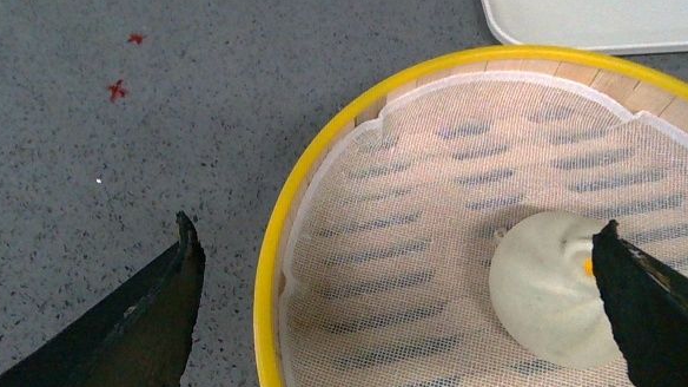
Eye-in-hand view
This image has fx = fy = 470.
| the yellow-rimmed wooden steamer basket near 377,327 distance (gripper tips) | 10.2 centimeters |
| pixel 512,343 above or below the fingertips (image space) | below |
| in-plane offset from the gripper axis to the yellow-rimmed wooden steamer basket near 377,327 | right 0.3 centimeters, then down 8.8 centimeters |
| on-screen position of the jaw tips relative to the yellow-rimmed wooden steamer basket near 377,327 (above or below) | above |
